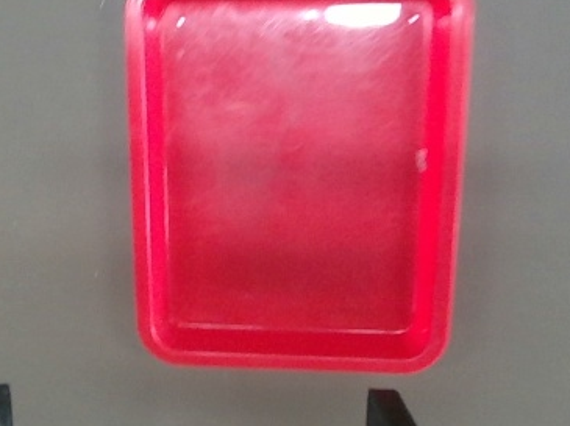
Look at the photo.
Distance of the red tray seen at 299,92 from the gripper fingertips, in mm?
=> About 370 millimeters.
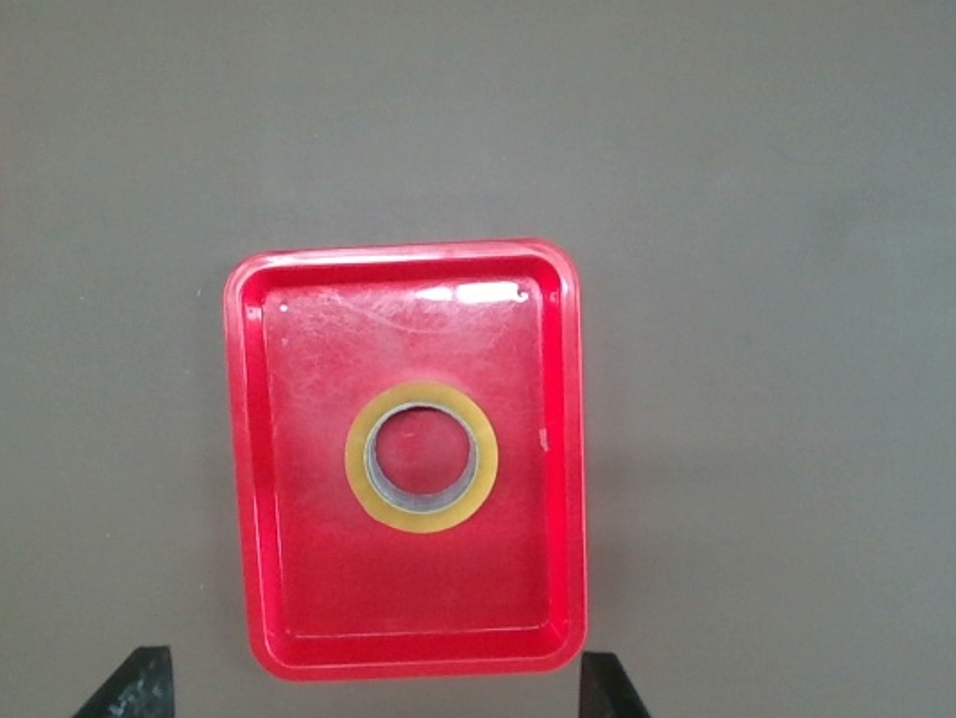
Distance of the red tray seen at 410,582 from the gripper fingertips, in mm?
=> About 410 millimeters.
